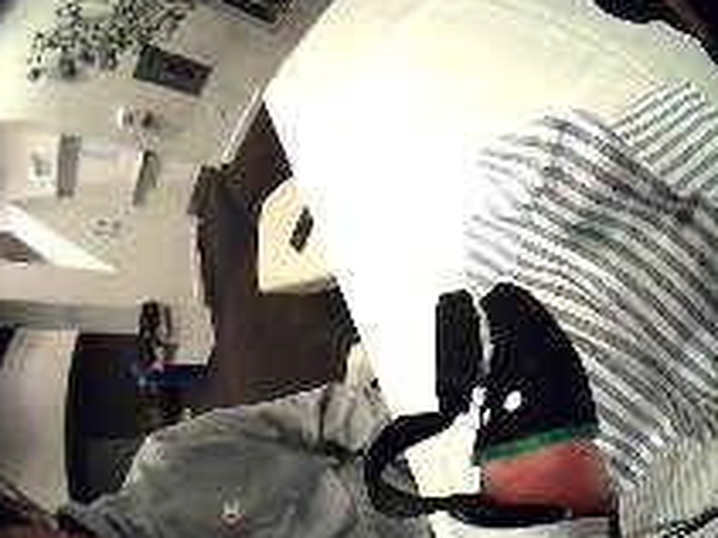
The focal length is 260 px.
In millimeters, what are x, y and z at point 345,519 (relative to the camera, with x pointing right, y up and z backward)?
(-16, -373, -284)

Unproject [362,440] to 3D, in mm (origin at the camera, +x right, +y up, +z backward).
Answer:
(9, -302, -403)

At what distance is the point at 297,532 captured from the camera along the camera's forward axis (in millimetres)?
252

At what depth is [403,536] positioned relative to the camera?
0.291 metres

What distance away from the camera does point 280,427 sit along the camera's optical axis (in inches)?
14.83

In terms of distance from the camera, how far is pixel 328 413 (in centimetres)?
42.1

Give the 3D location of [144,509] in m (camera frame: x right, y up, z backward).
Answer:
(-0.303, -0.326, -0.195)

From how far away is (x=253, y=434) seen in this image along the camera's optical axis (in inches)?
13.65

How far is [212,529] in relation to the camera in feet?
0.695

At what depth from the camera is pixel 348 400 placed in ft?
1.459

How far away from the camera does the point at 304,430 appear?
385 mm

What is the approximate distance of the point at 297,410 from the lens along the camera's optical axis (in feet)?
1.350
